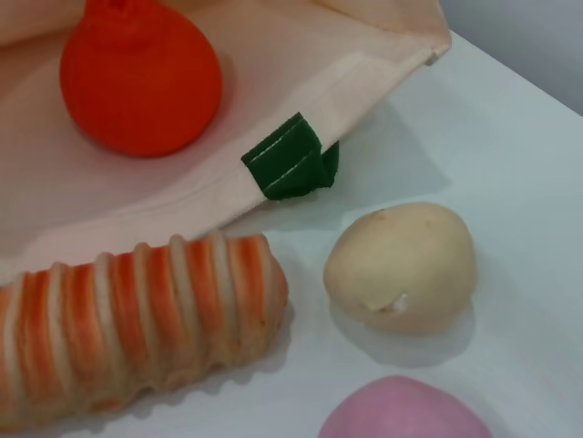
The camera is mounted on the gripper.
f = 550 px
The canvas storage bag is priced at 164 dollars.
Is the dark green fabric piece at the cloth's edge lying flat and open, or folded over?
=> It is folded over the edge of the cloth.
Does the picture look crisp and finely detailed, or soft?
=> The picture looks rather soft, with fine detail smoothed away.
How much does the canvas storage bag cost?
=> 164 dollars
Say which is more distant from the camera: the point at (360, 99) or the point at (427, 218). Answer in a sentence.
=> The point at (360, 99) lies farther out.
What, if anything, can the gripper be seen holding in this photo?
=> No gripper can be seen in the photo, so it isn't seen holding anything.
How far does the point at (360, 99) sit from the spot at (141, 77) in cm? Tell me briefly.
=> ~11 cm
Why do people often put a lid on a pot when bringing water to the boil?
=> The lid traps heat, so the water boils sooner.
